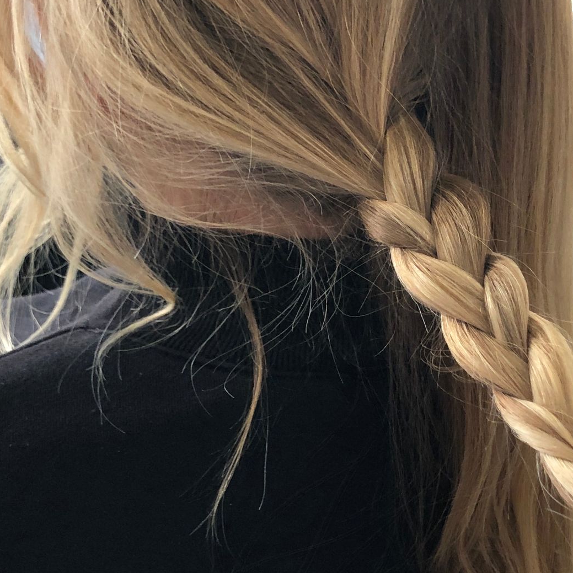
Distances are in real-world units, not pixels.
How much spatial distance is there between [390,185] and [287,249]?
105 mm

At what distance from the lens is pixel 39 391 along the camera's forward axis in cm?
56

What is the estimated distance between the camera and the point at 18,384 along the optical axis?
559 millimetres

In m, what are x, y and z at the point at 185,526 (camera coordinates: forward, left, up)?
(0.58, 0.05, -0.13)

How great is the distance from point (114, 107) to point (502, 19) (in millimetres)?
223

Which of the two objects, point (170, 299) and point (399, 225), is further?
point (170, 299)

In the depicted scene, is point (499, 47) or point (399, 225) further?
point (499, 47)

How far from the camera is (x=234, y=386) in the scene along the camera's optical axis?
0.57 metres

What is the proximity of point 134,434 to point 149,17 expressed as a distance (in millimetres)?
211

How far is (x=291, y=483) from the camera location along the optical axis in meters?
0.59

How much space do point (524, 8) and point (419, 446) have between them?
0.85ft

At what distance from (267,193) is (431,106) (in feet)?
0.35

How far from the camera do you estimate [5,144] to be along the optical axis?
27.1 inches

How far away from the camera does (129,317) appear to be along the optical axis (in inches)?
23.6

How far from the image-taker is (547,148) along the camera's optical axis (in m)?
0.61

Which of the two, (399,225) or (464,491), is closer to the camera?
(399,225)

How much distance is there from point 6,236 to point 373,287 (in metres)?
0.57

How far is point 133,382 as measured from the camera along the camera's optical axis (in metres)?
0.57

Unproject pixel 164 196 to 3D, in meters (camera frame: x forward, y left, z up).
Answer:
(0.62, 0.07, 0.05)

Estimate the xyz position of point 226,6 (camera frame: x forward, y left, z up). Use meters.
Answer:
(0.51, 0.03, 0.14)

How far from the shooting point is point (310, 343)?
591mm
